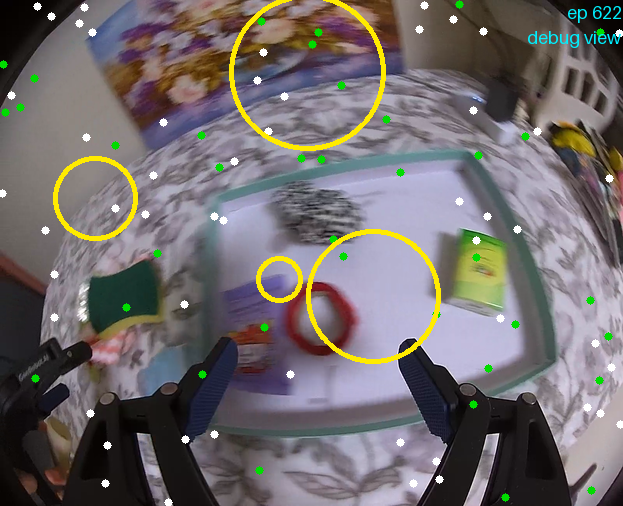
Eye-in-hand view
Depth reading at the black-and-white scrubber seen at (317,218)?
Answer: 6.8 inches
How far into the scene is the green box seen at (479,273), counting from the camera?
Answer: 6.1 inches
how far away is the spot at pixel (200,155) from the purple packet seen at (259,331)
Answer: 13.2 inches
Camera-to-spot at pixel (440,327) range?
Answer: 6.7 inches
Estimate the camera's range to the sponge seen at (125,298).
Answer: 7.8 inches
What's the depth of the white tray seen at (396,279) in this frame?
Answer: 7.6 inches
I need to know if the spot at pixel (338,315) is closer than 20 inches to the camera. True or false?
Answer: true
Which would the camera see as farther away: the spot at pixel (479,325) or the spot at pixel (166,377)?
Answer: the spot at pixel (166,377)
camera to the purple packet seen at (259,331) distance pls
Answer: 6.9 inches
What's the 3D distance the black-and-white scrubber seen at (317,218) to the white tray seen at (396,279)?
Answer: 3.3 inches
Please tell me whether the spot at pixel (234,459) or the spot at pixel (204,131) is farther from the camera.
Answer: the spot at pixel (204,131)
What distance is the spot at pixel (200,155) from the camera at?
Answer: 13.4 inches
